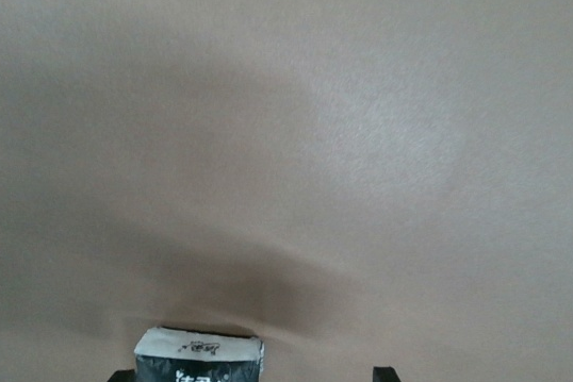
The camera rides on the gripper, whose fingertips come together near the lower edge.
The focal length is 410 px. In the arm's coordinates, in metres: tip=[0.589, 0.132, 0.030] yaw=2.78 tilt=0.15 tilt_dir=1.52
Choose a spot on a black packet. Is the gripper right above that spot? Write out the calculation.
Black packet: at (196, 377)
Spot straight below the gripper: (255, 359)
Error right in the image ≈ -0.025 m
Error up in the image ≈ -0.003 m
Image right, in the arm's axes = (cos(yaw), sin(yaw)) = (cos(2.78), sin(2.78)) = (-0.935, 0.354)
Image up, in the arm's axes = (-sin(yaw), cos(yaw)) = (-0.354, -0.935)
Move = error right * image right + error up * image up = -0.025 * (-0.935, 0.354) + (-0.003) * (-0.354, -0.935) = (0.024, -0.006) m
New position = tip + move = (0.589, 0.132) + (0.024, -0.006) = (0.613, 0.126) m
Length of the move = sqrt(0.024^2 + (-0.006)^2) = 0.025 m
Lined up (within 0.02 m)? 0.025 >= 0.02, so no
